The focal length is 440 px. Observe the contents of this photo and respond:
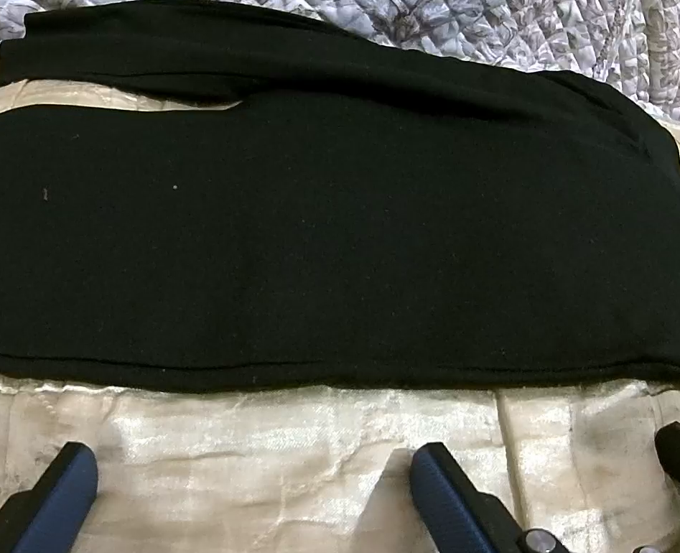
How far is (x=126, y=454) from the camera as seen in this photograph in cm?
10.0

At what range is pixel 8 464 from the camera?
0.286 feet

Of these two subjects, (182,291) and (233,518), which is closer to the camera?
(233,518)

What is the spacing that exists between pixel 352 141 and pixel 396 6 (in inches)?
9.66

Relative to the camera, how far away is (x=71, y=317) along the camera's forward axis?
12.2 cm

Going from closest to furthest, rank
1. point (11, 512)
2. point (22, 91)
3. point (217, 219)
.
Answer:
point (11, 512)
point (217, 219)
point (22, 91)

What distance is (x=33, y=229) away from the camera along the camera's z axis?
14.4 centimetres

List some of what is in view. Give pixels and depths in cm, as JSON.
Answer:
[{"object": "pants", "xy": [258, 235], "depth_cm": 16.0}, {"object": "cream satin bedspread", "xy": [244, 522], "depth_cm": 9.4}]

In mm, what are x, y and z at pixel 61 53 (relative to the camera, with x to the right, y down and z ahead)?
(-187, -169, 242)

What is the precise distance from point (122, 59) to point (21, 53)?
98 mm

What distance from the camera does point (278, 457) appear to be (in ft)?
0.354

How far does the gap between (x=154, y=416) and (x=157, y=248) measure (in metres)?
0.065

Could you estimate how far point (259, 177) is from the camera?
0.187 metres

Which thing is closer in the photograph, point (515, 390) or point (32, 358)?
point (32, 358)

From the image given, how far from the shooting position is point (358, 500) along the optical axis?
10.3cm

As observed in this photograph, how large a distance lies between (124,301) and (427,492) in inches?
4.23

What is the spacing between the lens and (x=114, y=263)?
0.141 meters

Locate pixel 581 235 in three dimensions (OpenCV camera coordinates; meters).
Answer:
(0.120, -0.023, 0.195)
